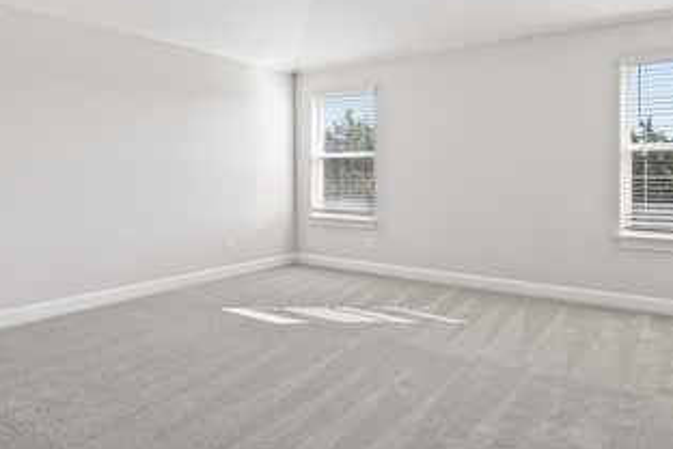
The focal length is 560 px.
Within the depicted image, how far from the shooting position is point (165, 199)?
18.0 ft

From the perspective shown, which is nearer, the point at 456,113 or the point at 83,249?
the point at 83,249

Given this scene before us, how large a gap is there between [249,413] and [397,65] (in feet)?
14.7

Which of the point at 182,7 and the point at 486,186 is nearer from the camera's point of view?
the point at 182,7

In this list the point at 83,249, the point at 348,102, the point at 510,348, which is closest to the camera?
the point at 510,348

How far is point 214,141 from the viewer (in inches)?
237

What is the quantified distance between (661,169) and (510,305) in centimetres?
171

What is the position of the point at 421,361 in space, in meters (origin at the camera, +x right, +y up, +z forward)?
(0.52, -0.84, 3.70)

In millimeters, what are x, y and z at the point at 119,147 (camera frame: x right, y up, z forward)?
(-2030, 725, 4997)

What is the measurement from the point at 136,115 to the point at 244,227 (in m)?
1.93

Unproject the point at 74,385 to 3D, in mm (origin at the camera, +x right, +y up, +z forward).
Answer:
(-1503, -899, 3165)

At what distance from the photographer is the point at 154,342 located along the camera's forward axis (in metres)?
3.97

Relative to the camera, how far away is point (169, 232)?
219 inches

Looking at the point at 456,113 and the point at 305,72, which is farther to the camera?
the point at 305,72

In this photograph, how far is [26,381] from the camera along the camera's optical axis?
3200 mm

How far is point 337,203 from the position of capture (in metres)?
6.99

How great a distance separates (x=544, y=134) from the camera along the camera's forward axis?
211 inches

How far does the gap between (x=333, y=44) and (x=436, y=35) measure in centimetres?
117

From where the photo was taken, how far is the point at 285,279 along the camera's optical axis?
20.5 ft

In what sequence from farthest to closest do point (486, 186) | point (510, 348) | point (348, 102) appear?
point (348, 102) → point (486, 186) → point (510, 348)

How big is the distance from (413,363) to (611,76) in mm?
3217

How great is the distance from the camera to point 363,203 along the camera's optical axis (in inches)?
266

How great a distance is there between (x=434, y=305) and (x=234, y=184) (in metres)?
2.62
